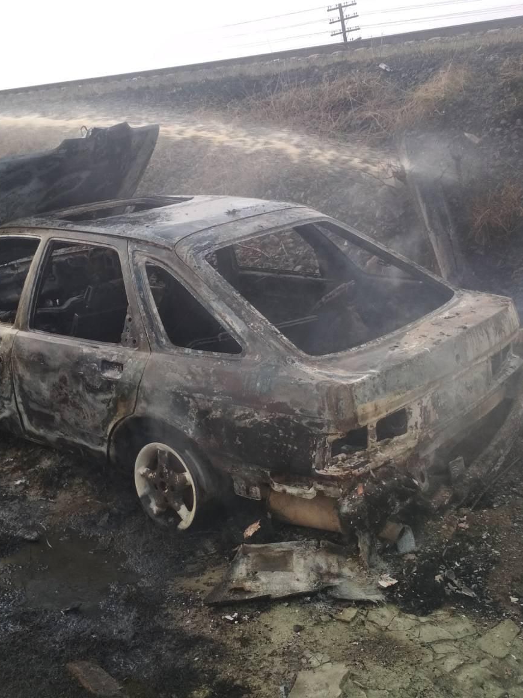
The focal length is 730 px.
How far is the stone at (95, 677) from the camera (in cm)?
274.4
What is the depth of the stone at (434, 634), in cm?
280.3
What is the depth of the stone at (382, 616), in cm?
293.4
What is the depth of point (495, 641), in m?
2.742
